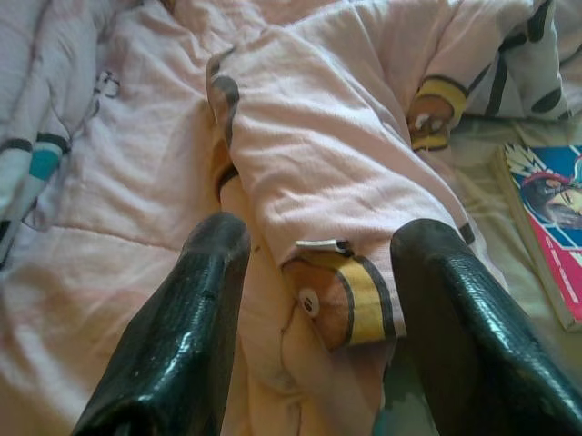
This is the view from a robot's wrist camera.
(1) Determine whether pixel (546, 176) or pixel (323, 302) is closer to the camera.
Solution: pixel (323, 302)
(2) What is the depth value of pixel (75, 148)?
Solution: 293 mm
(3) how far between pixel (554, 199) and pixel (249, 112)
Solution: 239 mm
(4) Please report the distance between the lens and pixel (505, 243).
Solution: 265 mm
